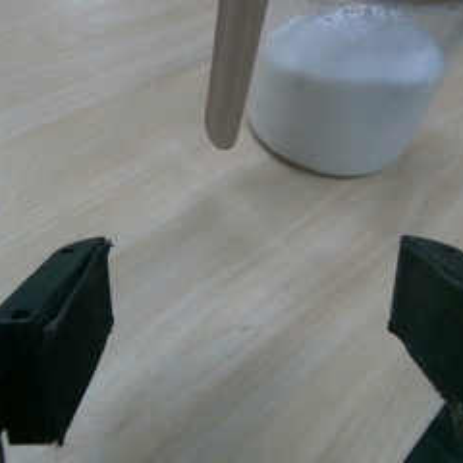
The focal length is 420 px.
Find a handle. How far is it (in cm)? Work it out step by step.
Location: (230, 56)
Endpoints: (212, 67), (250, 76)
Apparent size = √((250 - 212)² + (76 - 67)²) = 39 px
Actual size ≈ 1.3 cm
Distance = focal length × actual size / apparent size = 420 × 1.3 / 39 = 14.0 cm
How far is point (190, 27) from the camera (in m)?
0.256
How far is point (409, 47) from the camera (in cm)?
13.6
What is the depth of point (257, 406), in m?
0.121
